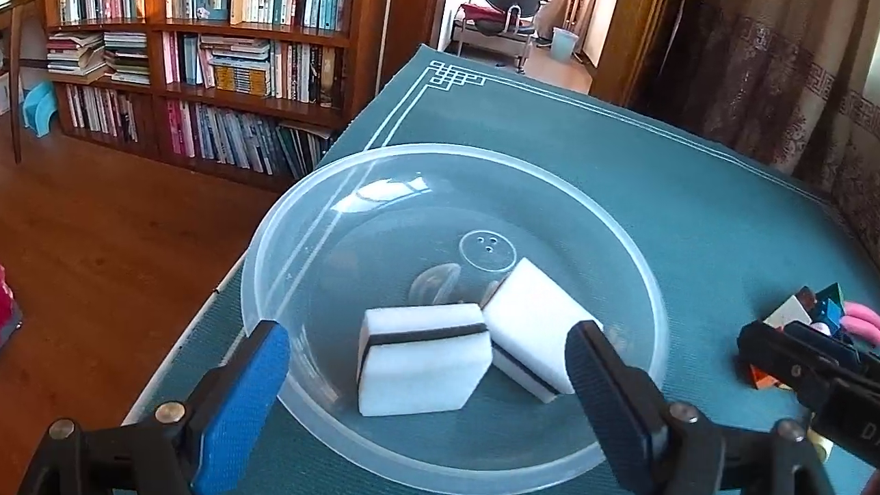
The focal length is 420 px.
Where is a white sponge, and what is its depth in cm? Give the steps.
Location: (424, 359)
Endpoints: (358, 363), (491, 355)
Apparent size = sqrt((491 - 358)**2 + (363 - 355)**2) = 133 px
True size ~ 5.0 cm
Depth = focal length * true size / apparent size = 420 * 5.0 / 133 = 15.8 cm
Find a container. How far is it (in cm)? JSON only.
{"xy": [383, 226], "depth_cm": 26.7}
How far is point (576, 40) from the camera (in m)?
3.52
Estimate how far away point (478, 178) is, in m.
0.29
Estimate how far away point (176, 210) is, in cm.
126.0
